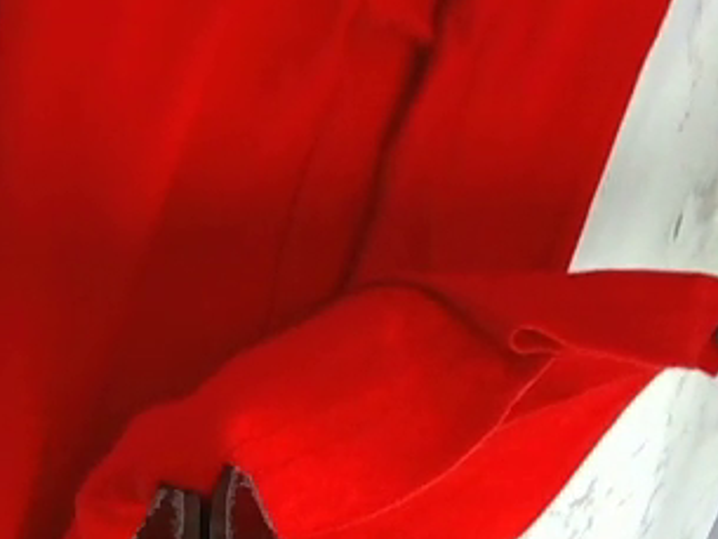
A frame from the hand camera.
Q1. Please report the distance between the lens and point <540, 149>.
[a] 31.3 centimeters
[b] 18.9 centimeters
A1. [a]

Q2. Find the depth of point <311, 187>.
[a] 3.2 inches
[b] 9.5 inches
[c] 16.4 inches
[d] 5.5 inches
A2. [b]

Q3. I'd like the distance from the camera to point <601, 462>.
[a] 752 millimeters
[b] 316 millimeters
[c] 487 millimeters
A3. [c]

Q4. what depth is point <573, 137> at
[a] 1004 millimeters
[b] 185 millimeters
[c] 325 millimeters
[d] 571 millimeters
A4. [c]

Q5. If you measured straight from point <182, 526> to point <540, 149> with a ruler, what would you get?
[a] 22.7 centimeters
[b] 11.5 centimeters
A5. [a]

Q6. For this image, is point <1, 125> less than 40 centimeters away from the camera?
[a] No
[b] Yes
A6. [b]

